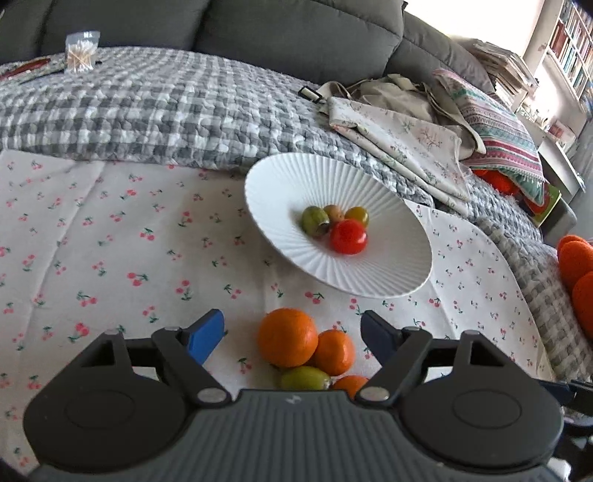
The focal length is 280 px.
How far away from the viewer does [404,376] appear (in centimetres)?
6.7

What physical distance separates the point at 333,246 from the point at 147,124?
262 mm

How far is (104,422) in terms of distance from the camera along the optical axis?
1.65 inches

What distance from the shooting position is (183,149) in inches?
11.50

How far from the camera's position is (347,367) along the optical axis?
183mm

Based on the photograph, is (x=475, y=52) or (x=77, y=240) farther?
(x=475, y=52)

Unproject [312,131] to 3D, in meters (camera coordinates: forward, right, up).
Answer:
(0.373, 0.029, 0.169)

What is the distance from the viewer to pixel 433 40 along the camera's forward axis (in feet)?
2.268

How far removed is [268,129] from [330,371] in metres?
0.296

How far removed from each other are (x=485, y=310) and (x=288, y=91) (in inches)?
21.73

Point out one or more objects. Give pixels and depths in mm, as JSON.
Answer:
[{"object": "white ribbed plate", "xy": [370, 274], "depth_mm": 255}, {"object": "red tomato", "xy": [348, 236], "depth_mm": 273}, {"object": "small green fruit", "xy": [304, 377], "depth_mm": 167}, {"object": "grey checked blanket", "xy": [166, 99], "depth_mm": 293}]

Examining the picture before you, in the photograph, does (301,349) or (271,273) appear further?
(271,273)

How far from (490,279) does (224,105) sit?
0.459 meters

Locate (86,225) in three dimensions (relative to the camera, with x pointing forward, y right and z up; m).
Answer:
(0.207, -0.196, 0.022)

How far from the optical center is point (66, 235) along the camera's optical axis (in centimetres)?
19.1

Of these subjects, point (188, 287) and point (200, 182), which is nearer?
point (188, 287)

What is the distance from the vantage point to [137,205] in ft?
0.806

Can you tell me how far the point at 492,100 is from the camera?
566 millimetres
